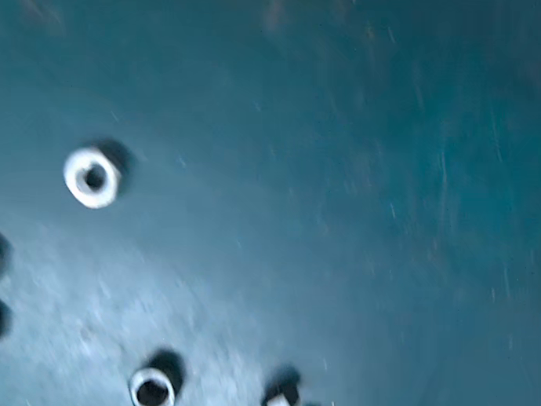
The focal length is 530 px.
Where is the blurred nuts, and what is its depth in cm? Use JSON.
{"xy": [93, 177], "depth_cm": 26.3}
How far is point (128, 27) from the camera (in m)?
0.252
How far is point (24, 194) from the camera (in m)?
0.264
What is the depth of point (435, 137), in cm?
25.9
